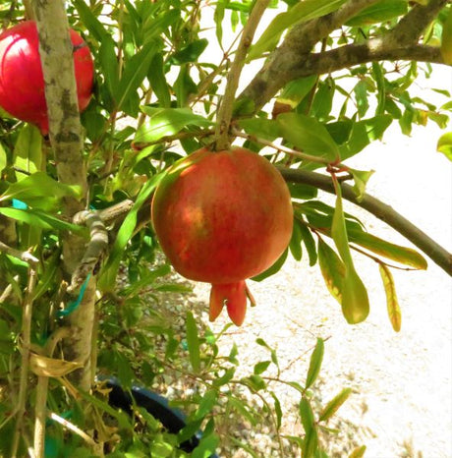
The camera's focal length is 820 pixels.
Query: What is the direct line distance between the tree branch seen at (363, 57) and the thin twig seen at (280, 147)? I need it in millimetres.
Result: 168
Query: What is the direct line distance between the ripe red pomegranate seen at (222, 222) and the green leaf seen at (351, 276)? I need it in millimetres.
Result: 79
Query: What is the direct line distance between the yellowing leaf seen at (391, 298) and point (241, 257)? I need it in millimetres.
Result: 164
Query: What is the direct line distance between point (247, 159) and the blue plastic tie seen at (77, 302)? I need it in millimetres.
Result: 158
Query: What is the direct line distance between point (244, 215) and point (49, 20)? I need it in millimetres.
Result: 173
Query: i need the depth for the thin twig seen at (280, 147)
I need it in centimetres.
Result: 44.1
